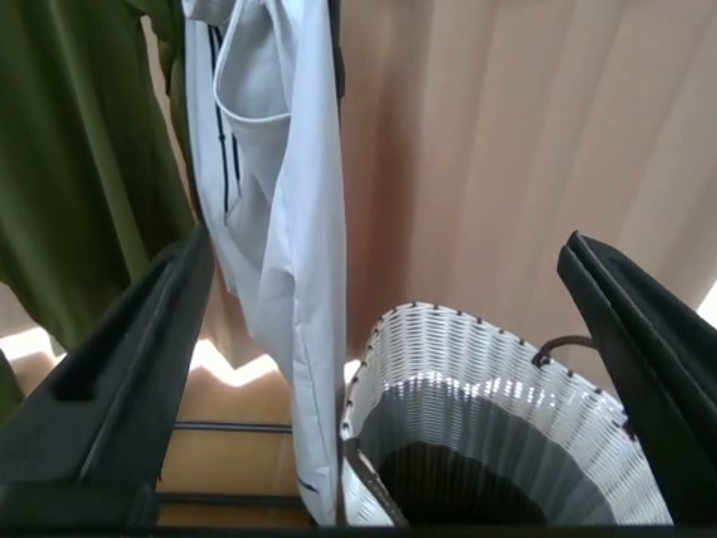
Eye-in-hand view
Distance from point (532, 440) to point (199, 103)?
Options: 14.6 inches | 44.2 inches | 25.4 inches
25.4 inches
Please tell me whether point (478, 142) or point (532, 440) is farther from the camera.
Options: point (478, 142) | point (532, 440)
point (478, 142)
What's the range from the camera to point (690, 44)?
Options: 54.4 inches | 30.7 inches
30.7 inches
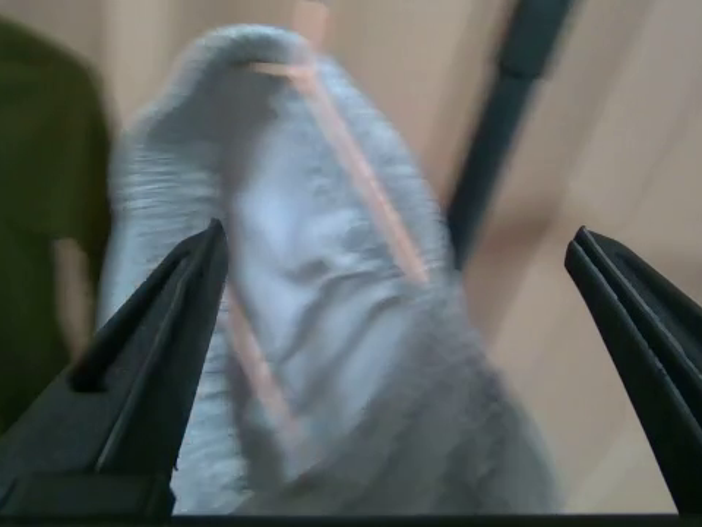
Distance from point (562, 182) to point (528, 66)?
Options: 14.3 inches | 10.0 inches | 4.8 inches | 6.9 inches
4.8 inches
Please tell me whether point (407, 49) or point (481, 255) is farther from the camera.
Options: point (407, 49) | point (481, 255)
point (481, 255)
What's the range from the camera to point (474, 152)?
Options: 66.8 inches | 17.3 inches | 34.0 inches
17.3 inches
